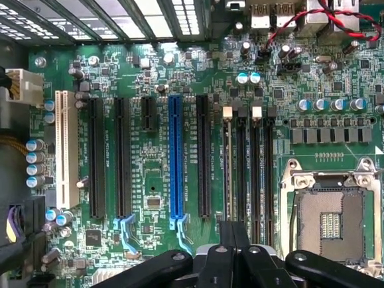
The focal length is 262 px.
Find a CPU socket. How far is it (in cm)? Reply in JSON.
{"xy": [330, 219], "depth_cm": 19.8}
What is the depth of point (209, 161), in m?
0.198
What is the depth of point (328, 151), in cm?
19.9
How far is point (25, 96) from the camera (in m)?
0.182
